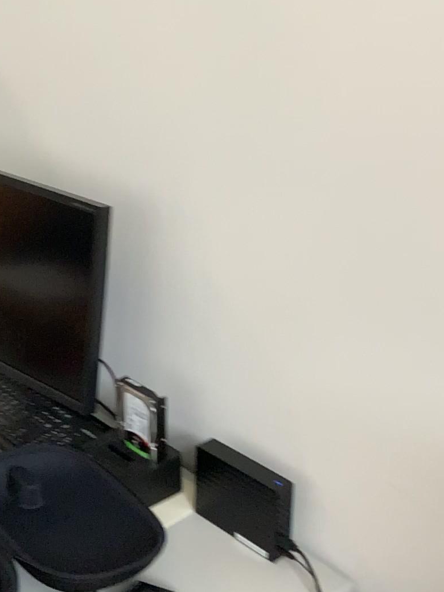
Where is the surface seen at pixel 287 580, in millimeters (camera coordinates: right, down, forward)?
(93, 406, 1323)

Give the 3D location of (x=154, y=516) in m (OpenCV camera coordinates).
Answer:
(-0.10, 0.34, 1.42)

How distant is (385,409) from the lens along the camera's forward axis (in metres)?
1.21

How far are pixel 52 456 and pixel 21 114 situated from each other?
0.70 m

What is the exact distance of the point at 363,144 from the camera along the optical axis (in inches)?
44.8

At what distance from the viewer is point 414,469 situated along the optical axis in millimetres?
1196

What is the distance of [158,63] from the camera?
1.42 metres

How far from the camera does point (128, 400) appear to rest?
5.05ft

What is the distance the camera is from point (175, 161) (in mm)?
1441

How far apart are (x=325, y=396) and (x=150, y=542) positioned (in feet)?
1.09

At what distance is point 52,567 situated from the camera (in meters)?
1.30

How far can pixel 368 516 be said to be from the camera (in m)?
1.28

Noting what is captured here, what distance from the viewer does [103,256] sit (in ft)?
5.39

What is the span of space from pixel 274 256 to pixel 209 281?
16cm

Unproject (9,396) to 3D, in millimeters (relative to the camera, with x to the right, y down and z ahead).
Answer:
(-398, 188, 1726)
